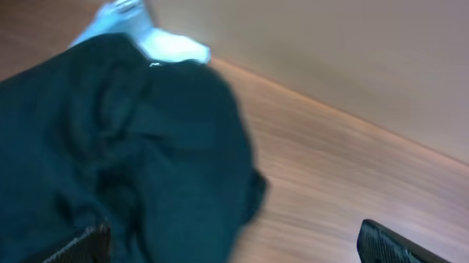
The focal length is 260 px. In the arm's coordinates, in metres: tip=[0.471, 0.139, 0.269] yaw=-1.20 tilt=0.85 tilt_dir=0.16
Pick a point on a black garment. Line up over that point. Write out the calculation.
Black garment: pixel (119, 146)
Where the gripper would land: (193, 238)
Gap right in the image ≈ -0.086 m
Gap up in the image ≈ 0.089 m
Image right, in the arm's axes = (cos(yaw), sin(yaw)) = (cos(-1.20), sin(-1.20)) = (0.362, -0.932)
Image up, in the arm's axes = (-sin(yaw), cos(yaw)) = (0.932, 0.362)
Move = gap right × image right + gap up × image up = -0.086 × (0.362, -0.932) + 0.089 × (0.932, 0.362) = (0.052, 0.112) m
Goal = tip + move = (0.471, 0.139) + (0.052, 0.112) = (0.523, 0.251) m
Length of the move = √(0.052² + 0.112²) = 0.123 m
Lined up to begin with (within 0.02 m)? 0.123 ≥ 0.02, so no
